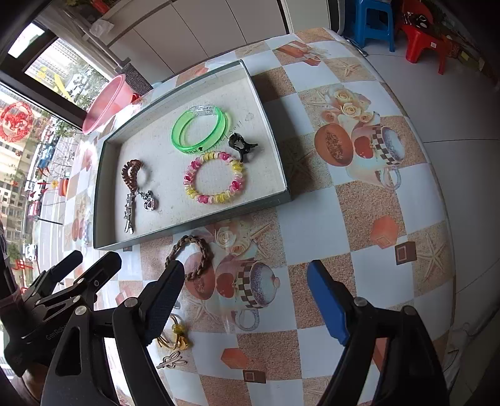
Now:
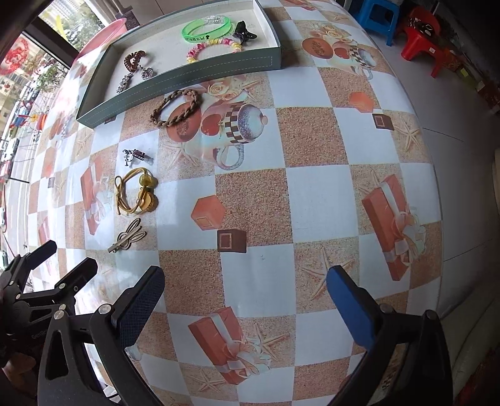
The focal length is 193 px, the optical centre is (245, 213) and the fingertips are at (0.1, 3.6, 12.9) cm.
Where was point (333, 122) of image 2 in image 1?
[349, 273]
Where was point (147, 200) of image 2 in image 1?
[182, 343]
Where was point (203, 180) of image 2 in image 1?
[226, 335]
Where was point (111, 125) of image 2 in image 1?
[130, 255]
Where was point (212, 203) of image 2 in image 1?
[237, 353]
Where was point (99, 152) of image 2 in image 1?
[126, 282]
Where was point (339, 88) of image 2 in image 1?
[360, 218]
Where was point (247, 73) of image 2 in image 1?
[254, 212]
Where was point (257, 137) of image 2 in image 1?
[270, 302]
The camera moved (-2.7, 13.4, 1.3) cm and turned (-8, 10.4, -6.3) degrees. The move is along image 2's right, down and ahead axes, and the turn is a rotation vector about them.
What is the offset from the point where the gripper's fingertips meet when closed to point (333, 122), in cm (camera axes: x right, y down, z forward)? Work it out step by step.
Same point in image 1: (349, 273)
Lens distortion: too large to triangulate
Depth ≈ 16.4 cm
Right of the camera ≈ 9.0 cm
Down from the camera ≈ -9.2 cm
Offset = (right, down, depth) - fingertips = (9.0, -9.2, 16.4) - (0.1, 3.6, 12.9) = (8.9, -12.8, 3.5) cm
Is that point where the fingertips would close? no
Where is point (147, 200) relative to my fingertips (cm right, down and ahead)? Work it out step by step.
Same point in image 1: (182, 343)
Lens distortion: too large to triangulate
Depth ≈ 17.4 cm
Right of the camera ≈ -9.8 cm
Down from the camera ≈ -1.3 cm
Offset = (right, down, depth) - fingertips = (-9.8, -1.3, 17.4) - (0.1, 3.6, 12.9) = (-9.9, -4.9, 4.5) cm
Is that point where the fingertips would close? no
